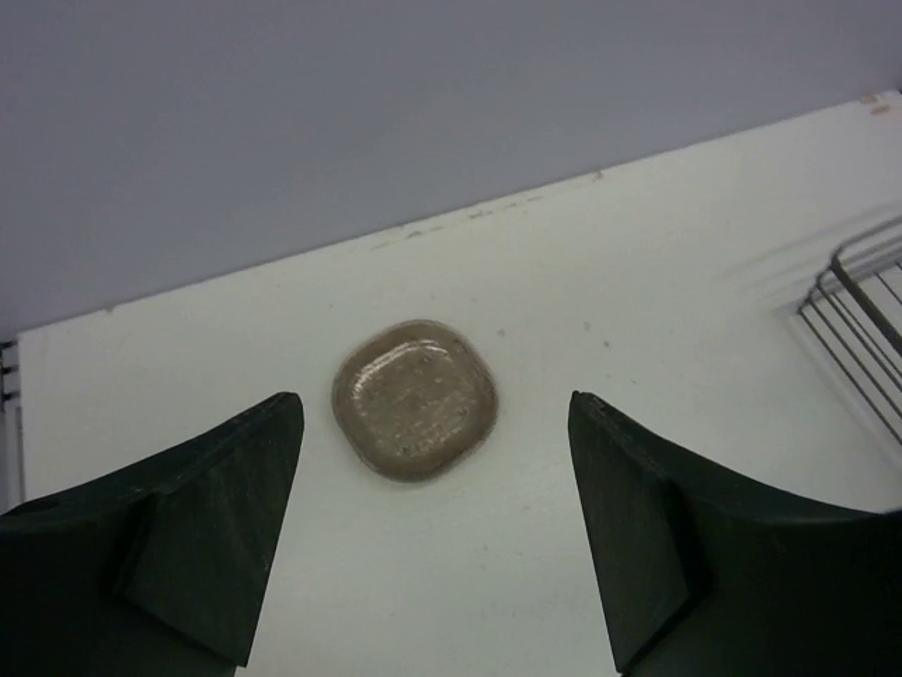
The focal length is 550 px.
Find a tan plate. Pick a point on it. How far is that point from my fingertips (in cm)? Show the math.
Where the fingertips would meet: pixel (433, 406), depth ≈ 14.9 cm
Tan plate: pixel (415, 398), depth ≈ 51.6 cm
Ahead = object depth - fingertip depth = 51.6 - 14.9 = 36.7 cm
Right of the fingertips ≈ -3.1 cm
Down from the fingertips ≈ 3.3 cm
Distance = √(ahead² + right² + down²) = √(36.7² + (-3.1)² + 3.3²) = 37.0 cm
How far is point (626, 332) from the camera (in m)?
0.566
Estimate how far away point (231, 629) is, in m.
0.104
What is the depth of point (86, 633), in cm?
6.6
